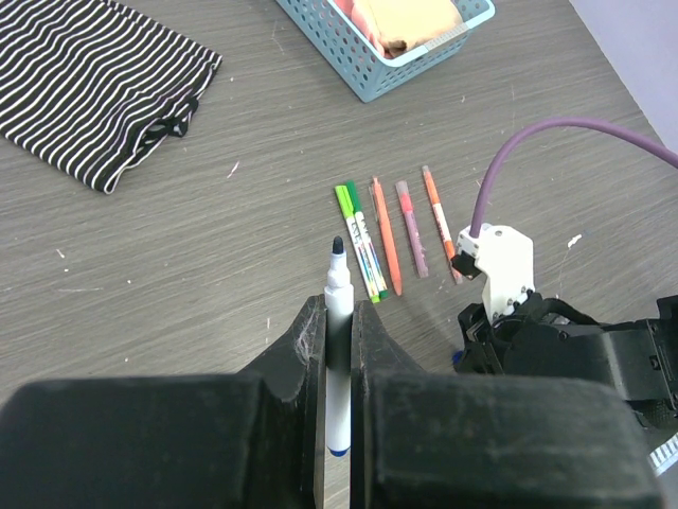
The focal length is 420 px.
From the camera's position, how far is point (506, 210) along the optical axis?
53.9cm

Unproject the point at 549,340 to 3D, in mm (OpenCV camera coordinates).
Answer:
(121, 49, 238)

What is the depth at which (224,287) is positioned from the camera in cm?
41.5

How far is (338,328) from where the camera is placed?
12.7cm

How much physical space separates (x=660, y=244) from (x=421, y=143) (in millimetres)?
386

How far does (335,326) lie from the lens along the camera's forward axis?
0.127 meters

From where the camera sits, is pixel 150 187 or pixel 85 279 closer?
pixel 85 279

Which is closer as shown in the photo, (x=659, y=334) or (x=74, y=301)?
(x=659, y=334)

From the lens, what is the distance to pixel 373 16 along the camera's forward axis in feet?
1.599

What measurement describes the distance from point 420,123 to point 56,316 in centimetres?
46.3

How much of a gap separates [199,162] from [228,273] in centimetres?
12.9

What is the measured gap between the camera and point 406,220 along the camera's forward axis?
0.488m

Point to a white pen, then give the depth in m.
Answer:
(339, 302), 0.125 m

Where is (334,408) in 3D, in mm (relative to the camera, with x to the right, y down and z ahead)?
(-2, 49, 134)

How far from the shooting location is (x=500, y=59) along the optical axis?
0.631 m

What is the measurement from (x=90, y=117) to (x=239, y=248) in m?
0.204

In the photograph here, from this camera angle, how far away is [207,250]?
42.2cm

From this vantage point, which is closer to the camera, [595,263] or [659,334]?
[659,334]
